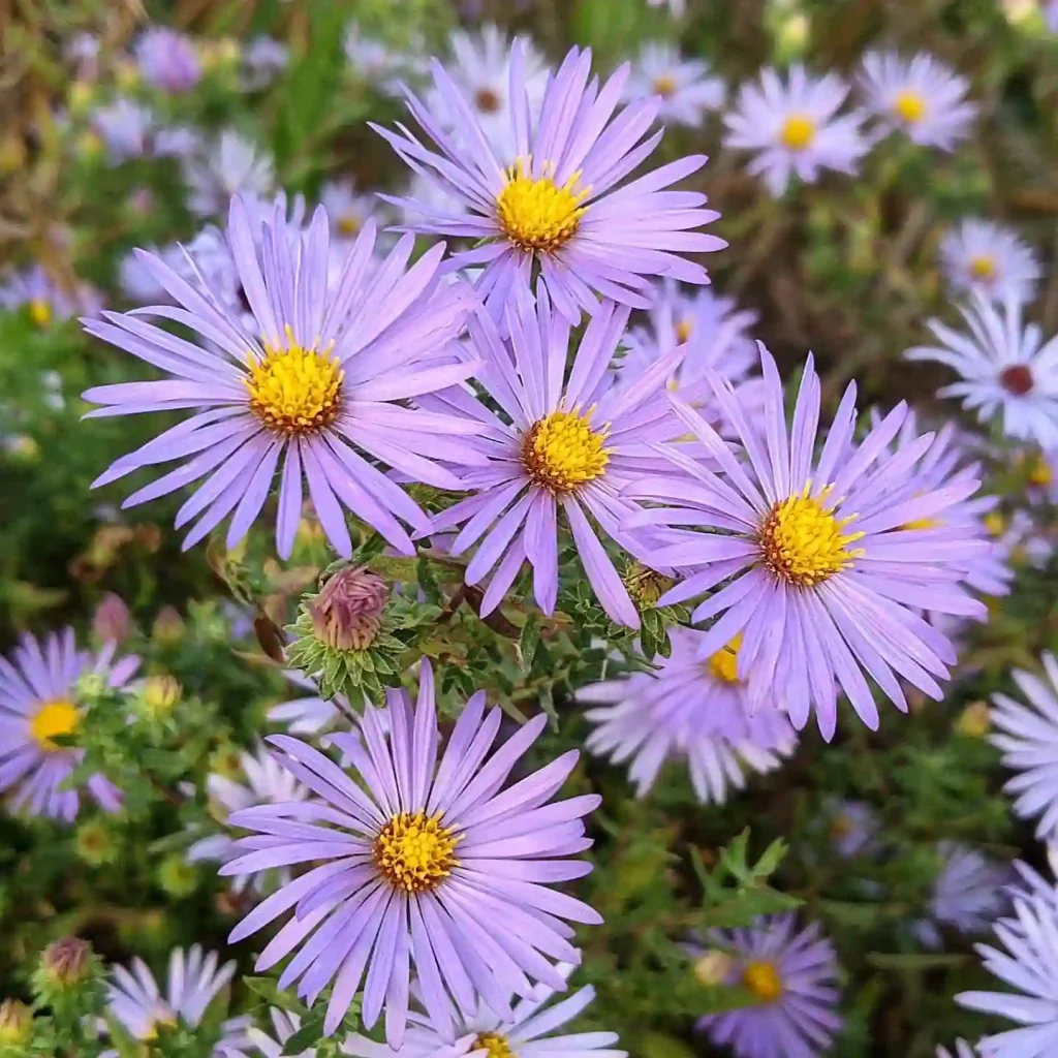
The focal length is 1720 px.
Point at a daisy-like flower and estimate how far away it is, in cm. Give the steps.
Pixel: (298, 385)
Edges: (91, 413), (472, 363)
Size in pixels = sqrt((472 - 91)^2 + (413 - 363)^2) = 384 px
True size ≈ 3.5 cm
Distance = focal length * true size / size in pixels = 1720 * 3.5 / 384 = 15.7 cm
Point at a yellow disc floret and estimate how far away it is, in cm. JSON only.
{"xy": [806, 539], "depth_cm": 16.4}
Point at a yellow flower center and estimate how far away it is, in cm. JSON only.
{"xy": [294, 389], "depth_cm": 15.9}
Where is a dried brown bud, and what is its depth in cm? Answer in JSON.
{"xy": [349, 610], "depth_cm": 15.0}
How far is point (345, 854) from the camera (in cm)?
16.2
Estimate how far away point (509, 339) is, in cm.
16.1
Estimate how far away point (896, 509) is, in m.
0.17
